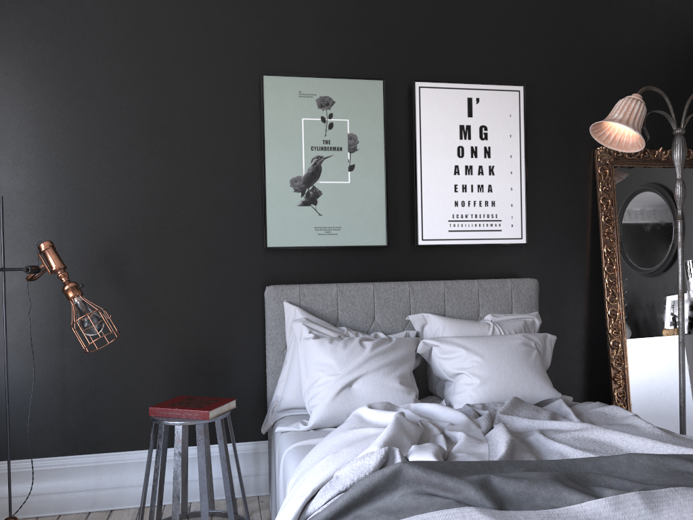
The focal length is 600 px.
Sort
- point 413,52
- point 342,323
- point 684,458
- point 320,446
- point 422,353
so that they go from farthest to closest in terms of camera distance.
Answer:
point 413,52 > point 342,323 > point 422,353 > point 320,446 > point 684,458

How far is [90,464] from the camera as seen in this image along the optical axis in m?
3.52

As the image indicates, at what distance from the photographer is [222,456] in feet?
9.78

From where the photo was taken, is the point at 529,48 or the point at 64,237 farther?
the point at 529,48

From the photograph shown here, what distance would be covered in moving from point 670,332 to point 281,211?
2.79 m

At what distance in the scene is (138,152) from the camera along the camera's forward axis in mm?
3580

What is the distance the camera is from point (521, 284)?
3.91 metres

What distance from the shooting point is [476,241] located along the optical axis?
3955 millimetres

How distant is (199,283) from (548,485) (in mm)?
2476

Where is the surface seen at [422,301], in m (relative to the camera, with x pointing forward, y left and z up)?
(3.76, -0.48, -0.19)

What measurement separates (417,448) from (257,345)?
1.80m

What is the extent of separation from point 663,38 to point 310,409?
3606mm

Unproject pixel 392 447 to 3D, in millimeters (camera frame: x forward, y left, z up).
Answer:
(2092, -159, -613)

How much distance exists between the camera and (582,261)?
4.17 meters

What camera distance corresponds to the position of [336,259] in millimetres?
3823

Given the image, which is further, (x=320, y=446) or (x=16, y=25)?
(x=16, y=25)

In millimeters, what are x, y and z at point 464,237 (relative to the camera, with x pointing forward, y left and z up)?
(3941, -776, 228)

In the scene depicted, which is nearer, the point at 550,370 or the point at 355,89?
the point at 355,89

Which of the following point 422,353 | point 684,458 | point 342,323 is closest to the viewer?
point 684,458

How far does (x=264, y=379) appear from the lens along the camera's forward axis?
3740mm

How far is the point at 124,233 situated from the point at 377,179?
1578 mm

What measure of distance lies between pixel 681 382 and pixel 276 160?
2.77 meters

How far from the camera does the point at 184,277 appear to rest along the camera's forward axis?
3639 mm
